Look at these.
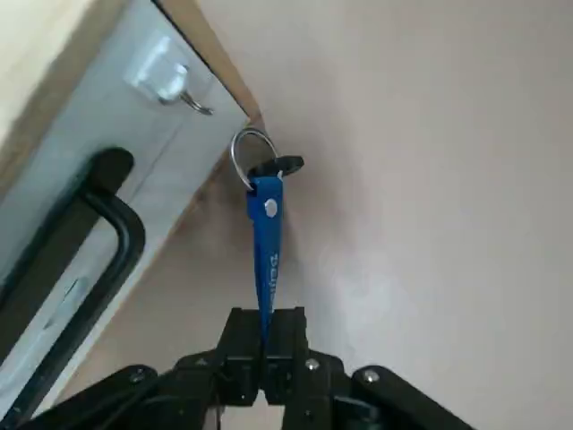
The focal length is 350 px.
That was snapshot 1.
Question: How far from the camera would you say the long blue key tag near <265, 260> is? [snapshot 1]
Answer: Roughly 13.0 centimetres.

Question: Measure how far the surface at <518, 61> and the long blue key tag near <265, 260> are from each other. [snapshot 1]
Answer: About 28.7 centimetres.

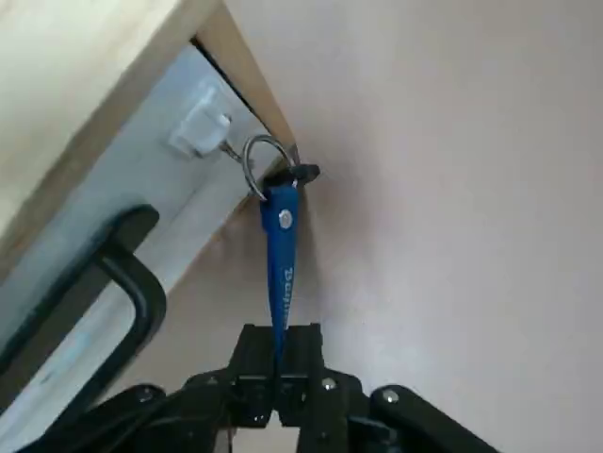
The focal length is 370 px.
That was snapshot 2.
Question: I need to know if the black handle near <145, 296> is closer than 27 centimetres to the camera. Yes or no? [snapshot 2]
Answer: Yes.

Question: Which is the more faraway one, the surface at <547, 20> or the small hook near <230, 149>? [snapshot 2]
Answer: The surface at <547, 20> is farther.

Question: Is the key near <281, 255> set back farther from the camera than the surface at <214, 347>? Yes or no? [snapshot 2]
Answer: No.

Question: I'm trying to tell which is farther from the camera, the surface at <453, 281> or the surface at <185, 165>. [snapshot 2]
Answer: The surface at <453, 281>, by depth.

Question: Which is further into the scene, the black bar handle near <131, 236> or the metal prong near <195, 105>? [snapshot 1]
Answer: The farther one is the metal prong.

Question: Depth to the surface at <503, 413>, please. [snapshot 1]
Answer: Around 29.9 centimetres.

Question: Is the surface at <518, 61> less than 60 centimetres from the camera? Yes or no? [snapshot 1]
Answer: Yes.

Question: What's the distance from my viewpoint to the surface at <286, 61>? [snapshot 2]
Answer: Roughly 28.4 centimetres from the viewpoint.

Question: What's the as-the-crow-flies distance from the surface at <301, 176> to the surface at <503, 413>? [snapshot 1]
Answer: Somewhere around 27.1 centimetres.

